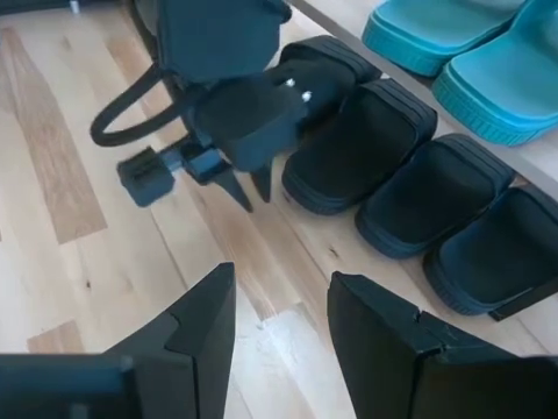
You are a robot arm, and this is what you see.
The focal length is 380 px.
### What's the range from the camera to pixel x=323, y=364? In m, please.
approx. 0.321 m

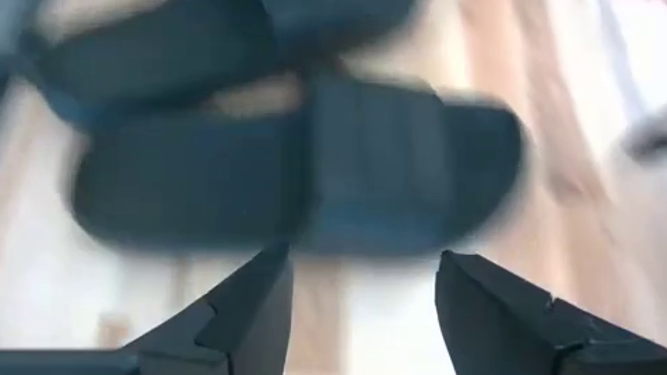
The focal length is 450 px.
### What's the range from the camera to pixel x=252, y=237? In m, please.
approx. 0.248 m

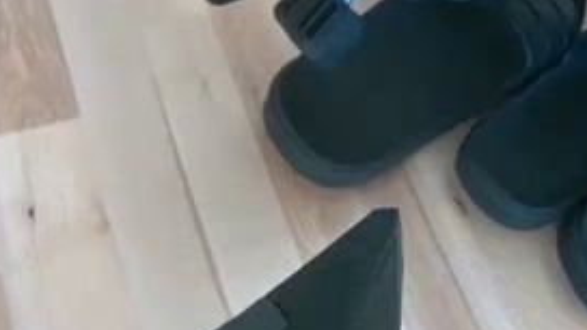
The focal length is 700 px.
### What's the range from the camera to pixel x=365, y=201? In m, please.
approx. 0.415 m

